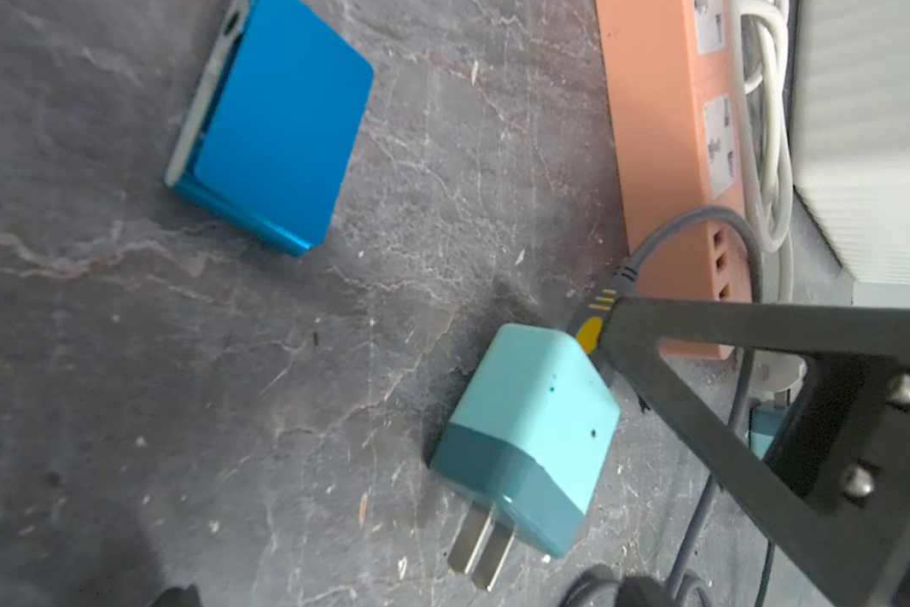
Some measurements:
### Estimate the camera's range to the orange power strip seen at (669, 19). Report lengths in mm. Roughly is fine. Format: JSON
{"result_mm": 196}

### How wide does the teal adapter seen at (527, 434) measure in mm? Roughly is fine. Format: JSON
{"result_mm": 45}

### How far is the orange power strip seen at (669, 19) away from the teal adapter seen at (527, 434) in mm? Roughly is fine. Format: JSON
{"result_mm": 146}

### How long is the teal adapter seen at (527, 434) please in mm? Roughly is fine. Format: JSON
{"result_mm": 66}

